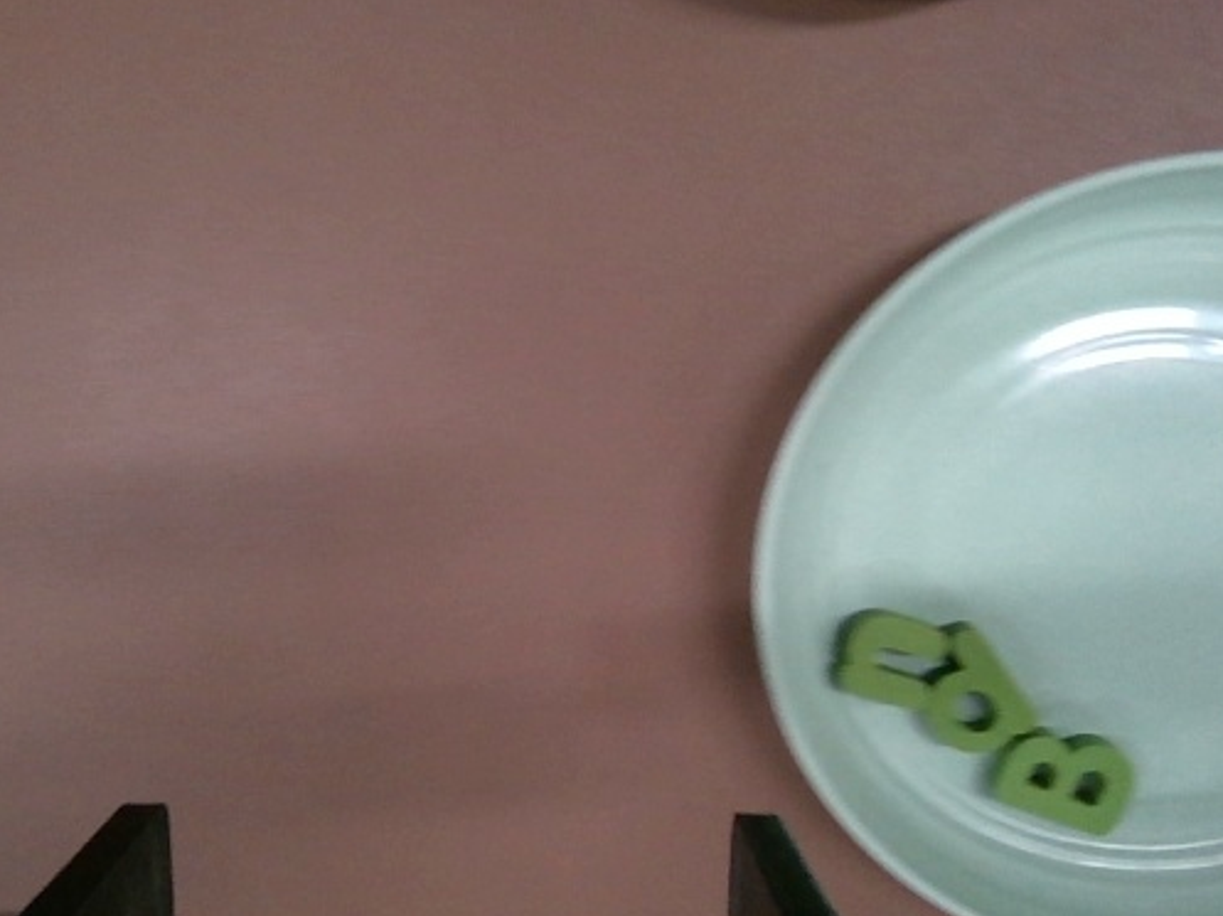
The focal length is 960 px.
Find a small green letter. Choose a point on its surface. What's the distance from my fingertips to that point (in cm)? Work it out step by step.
Where the fingertips would meet: pixel (452, 858), depth ≈ 16.4 cm
Small green letter: pixel (1071, 781), depth ≈ 24.7 cm
Ahead = object depth - fingertip depth = 24.7 - 16.4 = 8.3 cm
Right of the fingertips ≈ 15.7 cm
Down from the fingertips ≈ 1.2 cm
Total distance = √(ahead² + right² + down²) = √(8.3² + 15.7² + 1.2²) = 17.8 cm
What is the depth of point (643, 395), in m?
0.27
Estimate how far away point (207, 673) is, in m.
0.31
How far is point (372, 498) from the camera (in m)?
0.29
